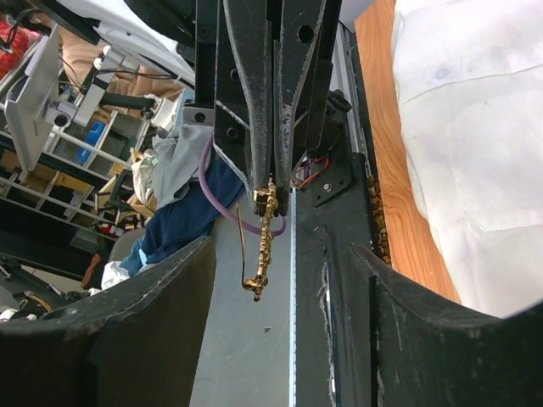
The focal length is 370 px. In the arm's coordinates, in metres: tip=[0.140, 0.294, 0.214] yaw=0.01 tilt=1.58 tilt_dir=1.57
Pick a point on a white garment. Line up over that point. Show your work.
White garment: at (525, 74)
Going straight down, the gripper lands at: (487, 351)
Offset right in the image ~ 0.110 m
Offset up in the image ~ 0.181 m
Image right, in the arm's axes = (cos(yaw), sin(yaw)) = (cos(0.01), sin(0.01)) = (1.000, 0.010)
Image up, in the arm's axes = (-sin(yaw), cos(yaw)) = (-0.010, 1.000)
Move = offset right * image right + offset up * image up = 0.110 * (1.000, 0.010) + 0.181 * (-0.010, 1.000) = (0.108, 0.182) m
Goal = tip + move = (0.140, 0.294) + (0.108, 0.182) = (0.248, 0.476) m
Length of the move = sqrt(0.108**2 + 0.182**2) = 0.212 m
Lined up before the move (within 0.02 m)? 0.212 >= 0.02, so no
